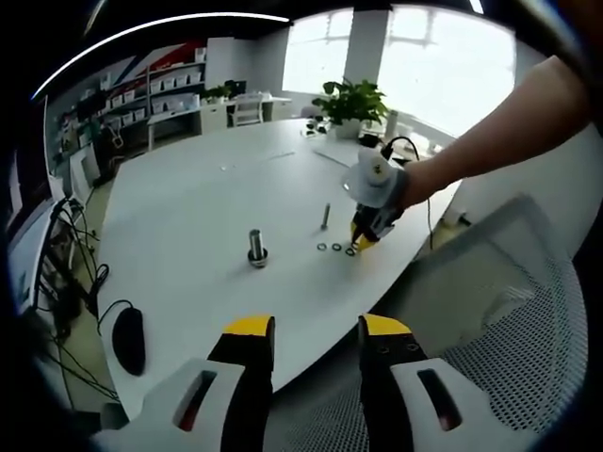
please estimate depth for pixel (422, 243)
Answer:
16.7 inches.
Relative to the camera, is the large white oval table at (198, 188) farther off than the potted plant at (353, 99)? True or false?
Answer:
False.
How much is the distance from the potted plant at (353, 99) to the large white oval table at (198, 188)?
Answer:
34.3 inches.
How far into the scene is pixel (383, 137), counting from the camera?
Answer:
46.9 inches.
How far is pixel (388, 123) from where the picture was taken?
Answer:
44.5 inches.
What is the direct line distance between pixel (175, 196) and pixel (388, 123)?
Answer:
49.9 inches.
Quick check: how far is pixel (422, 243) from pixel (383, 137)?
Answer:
40.4 inches.
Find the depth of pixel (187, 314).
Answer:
9.4 inches.
